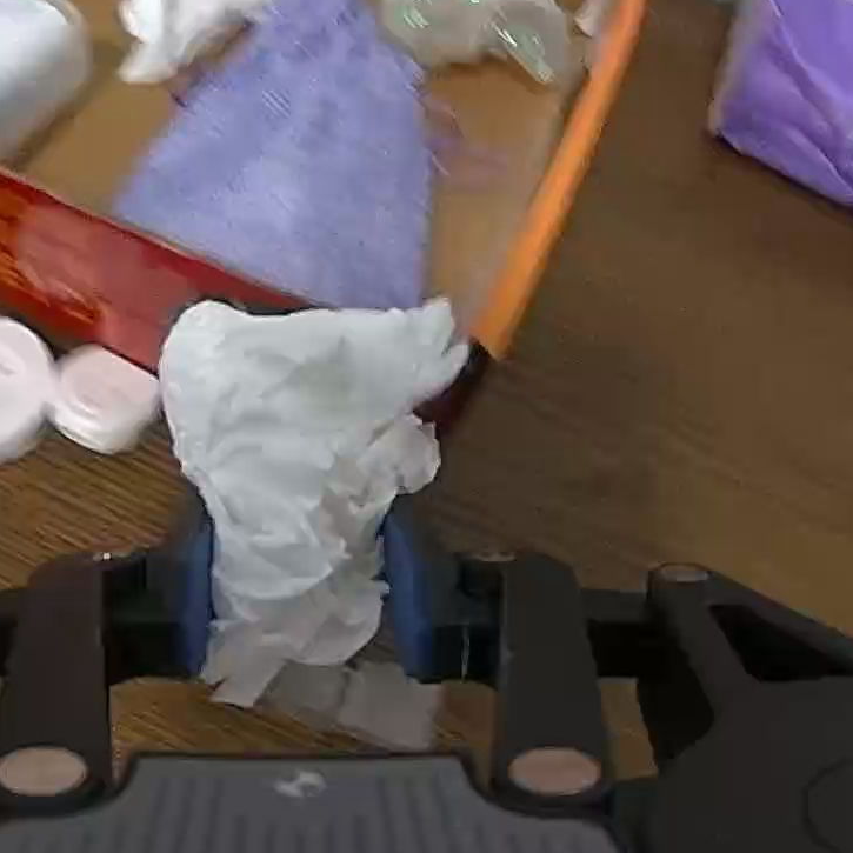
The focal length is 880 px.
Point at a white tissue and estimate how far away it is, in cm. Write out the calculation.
Location: (297, 434)
Edges: (312, 311), (316, 664)
Size in the image = sqrt((316 - 312)**2 + (664 - 311)**2) = 353 px
Real size ~ 5.4 cm
Depth = focal length * real size / size in the image = 880 * 5.4 / 353 = 13.5 cm
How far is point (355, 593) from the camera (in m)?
0.12
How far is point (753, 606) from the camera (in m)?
0.08
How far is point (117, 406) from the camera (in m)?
0.22
